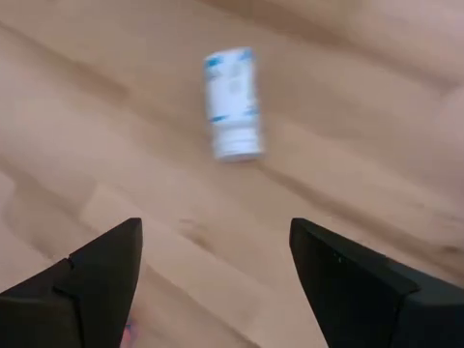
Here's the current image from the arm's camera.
- In which vertical direction within the image would the gripper move toward the white bottle? Answer in JSON.
- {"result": "up"}
- Is the white cap @ (238,146) displaced by more than 0.04 meters from the gripper's pointing axis? Answer in JSON.
- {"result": false}
- which way from the white bottle is the gripper in the image, left or right? Answer in JSON.
- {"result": "left"}
